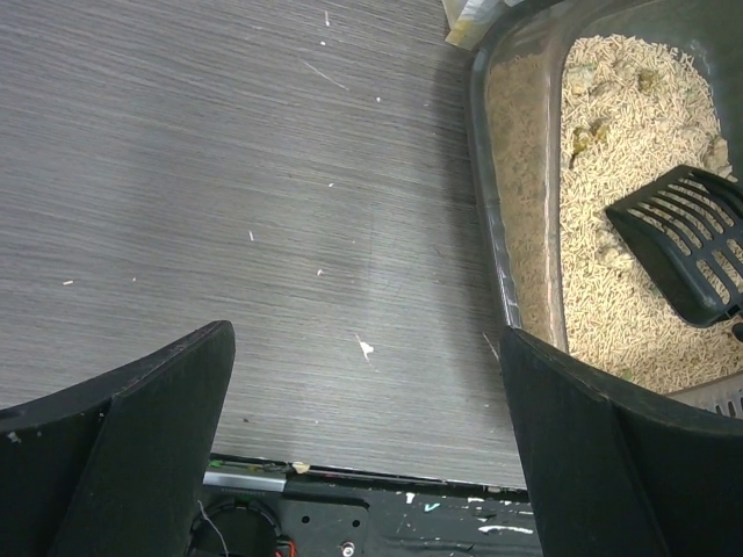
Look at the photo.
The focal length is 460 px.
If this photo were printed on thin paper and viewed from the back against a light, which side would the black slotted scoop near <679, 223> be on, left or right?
left

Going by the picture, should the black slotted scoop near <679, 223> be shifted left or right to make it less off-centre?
left

